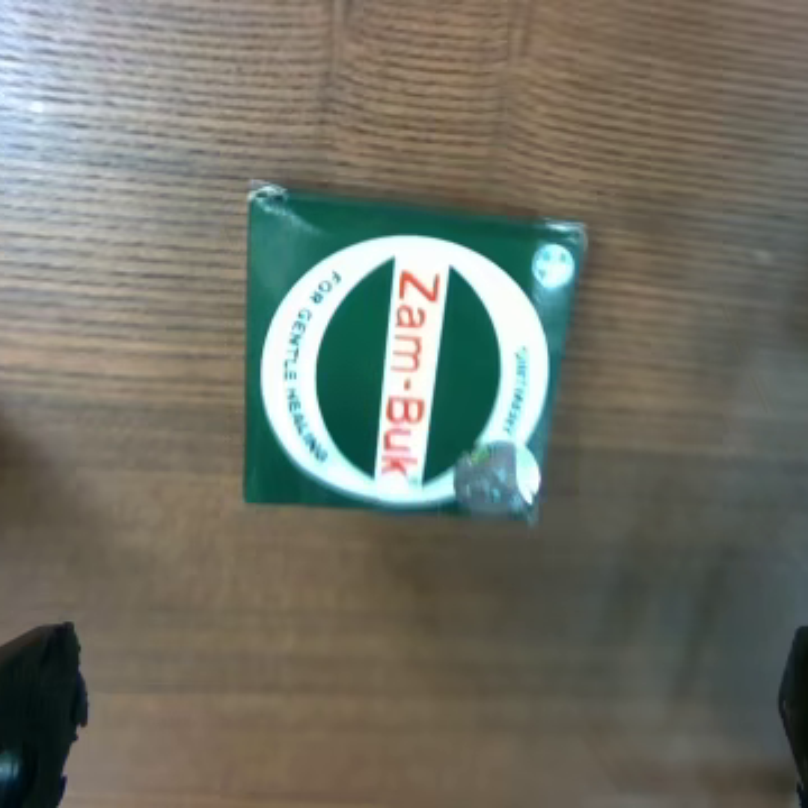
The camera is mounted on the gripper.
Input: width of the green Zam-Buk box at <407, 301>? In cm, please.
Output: 6.2 centimetres or so.
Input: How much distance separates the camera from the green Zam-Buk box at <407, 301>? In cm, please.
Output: About 13.9 centimetres from the camera.
